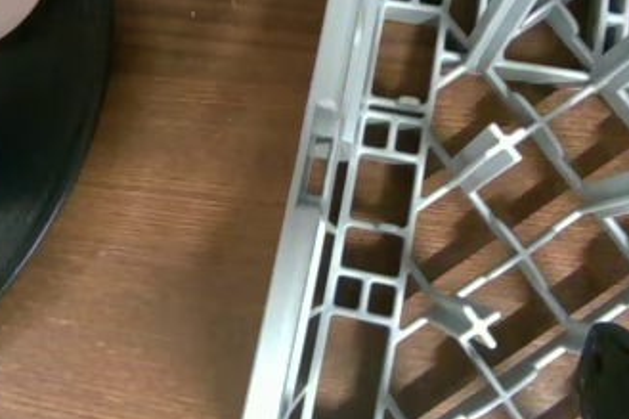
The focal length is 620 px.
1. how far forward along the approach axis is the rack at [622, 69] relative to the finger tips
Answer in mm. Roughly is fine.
149 mm.
